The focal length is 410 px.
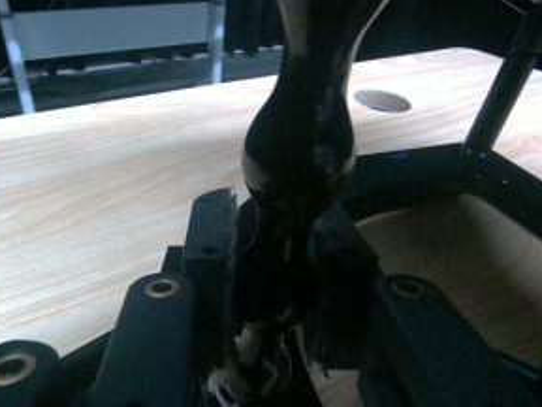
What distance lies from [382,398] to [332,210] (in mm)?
43

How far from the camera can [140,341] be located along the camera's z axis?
5.7cm

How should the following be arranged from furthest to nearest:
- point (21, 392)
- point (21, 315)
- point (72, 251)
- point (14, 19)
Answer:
point (14, 19) > point (72, 251) > point (21, 315) > point (21, 392)

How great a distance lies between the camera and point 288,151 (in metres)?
0.069

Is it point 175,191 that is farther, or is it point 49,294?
point 175,191

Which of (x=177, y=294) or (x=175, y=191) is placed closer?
(x=177, y=294)

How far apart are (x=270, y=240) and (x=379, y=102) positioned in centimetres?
32.0

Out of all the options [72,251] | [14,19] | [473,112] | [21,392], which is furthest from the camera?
[14,19]

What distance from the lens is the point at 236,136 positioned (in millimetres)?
290

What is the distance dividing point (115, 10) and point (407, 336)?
1.593 meters

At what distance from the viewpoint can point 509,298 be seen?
198mm

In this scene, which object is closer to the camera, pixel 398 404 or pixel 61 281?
pixel 398 404

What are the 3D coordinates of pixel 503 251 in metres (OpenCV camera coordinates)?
(0.119, 0.025, 0.225)

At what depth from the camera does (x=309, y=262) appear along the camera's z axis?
0.292 feet

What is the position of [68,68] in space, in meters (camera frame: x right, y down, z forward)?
(-0.923, -0.615, 1.775)

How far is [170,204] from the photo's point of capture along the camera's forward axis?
21.8 cm

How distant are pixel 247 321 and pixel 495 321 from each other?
143 millimetres

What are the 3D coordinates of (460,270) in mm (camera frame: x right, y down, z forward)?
(91, 33, 209)

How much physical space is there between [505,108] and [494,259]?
100 mm

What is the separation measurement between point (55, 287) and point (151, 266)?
4.1 centimetres

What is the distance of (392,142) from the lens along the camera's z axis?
12.29 inches

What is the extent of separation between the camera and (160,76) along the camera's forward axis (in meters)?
1.895

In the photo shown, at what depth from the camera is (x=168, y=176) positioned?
9.42 inches
